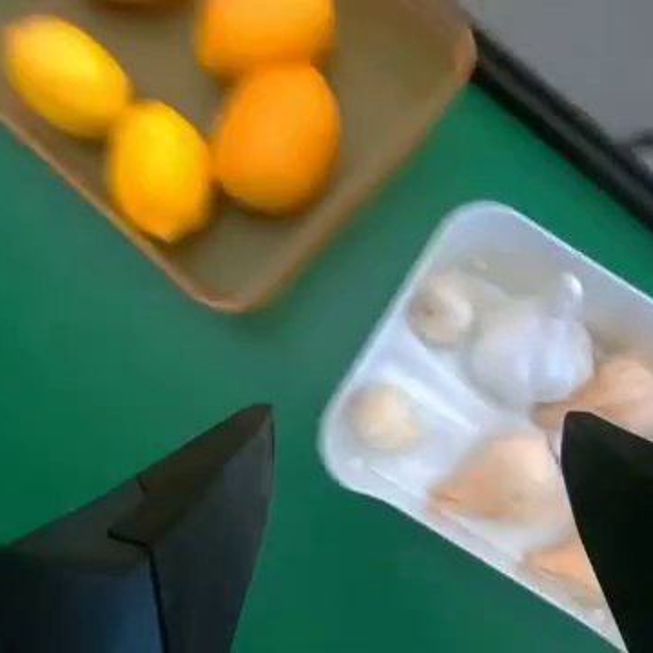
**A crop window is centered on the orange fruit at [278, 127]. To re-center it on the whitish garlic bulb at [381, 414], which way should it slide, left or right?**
Right

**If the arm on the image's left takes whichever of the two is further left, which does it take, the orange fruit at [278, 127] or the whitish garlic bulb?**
The orange fruit

